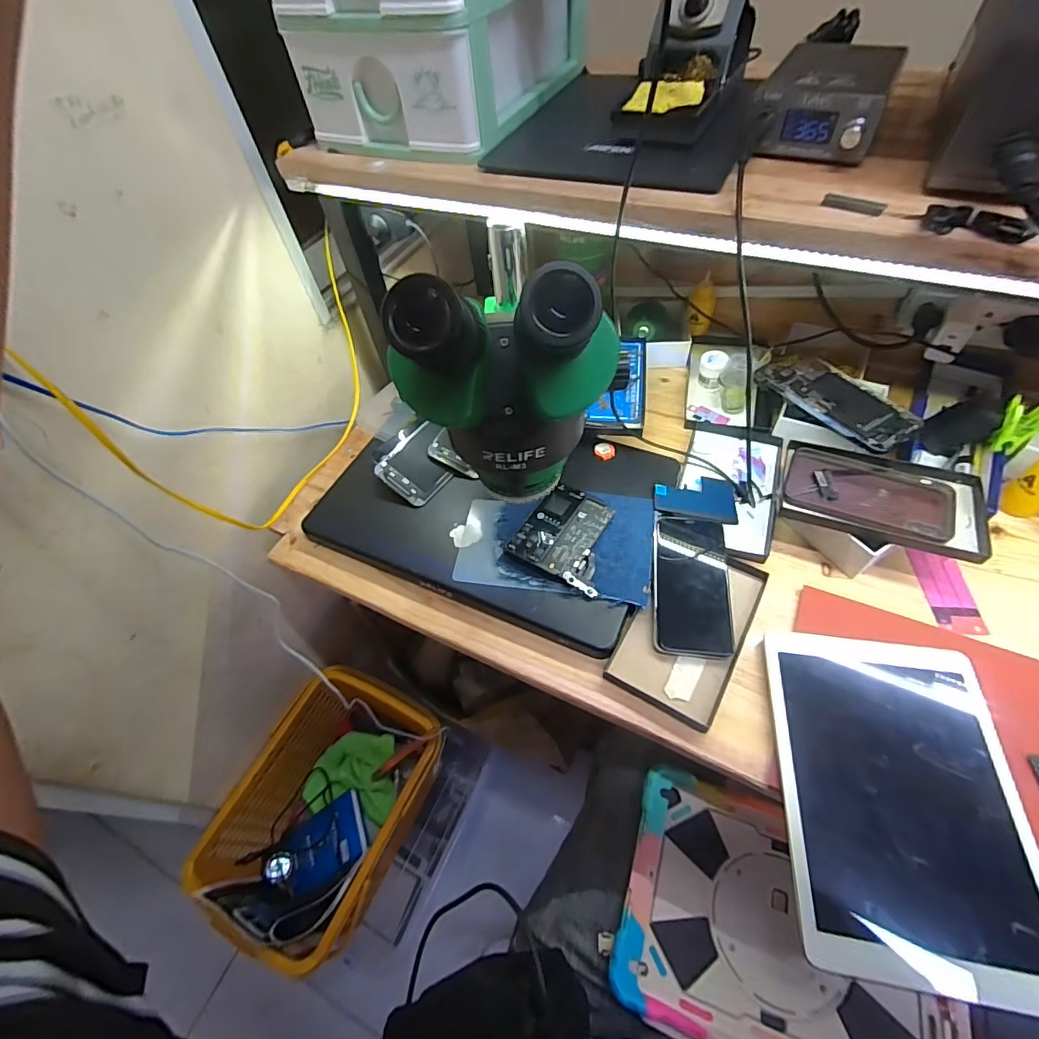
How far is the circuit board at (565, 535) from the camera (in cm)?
52.6
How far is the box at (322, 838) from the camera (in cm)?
81.1
